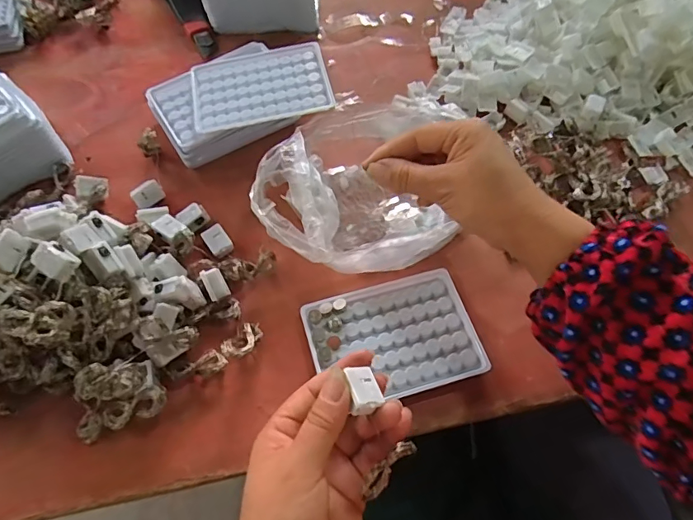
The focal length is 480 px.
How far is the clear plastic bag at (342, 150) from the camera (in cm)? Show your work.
Opposite edges: (261, 223), (457, 225)
Real size: about 17.9 cm
Size in the image = sqrt((457 - 261)^2 + (225 - 223)^2) = 196 px
Distance = focal length * real size / size in the image = 480 * 17.9 / 196 = 43.8 cm
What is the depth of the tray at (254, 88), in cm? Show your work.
Opposite edges: (193, 100), (327, 74)
Real size: about 13.2 cm
Size in the image = sqrt((327 - 193)^2 + (100 - 74)^2) = 136 px
Distance = focal length * real size / size in the image = 480 * 13.2 / 136 = 46.6 cm
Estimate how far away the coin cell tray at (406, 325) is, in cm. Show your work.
Opposite edges: (313, 364), (471, 320)
Real size: about 13.1 cm
Size in the image = sqrt((471 - 313)^2 + (364 - 320)^2) = 164 px
Distance = focal length * real size / size in the image = 480 * 13.1 / 164 = 38.3 cm
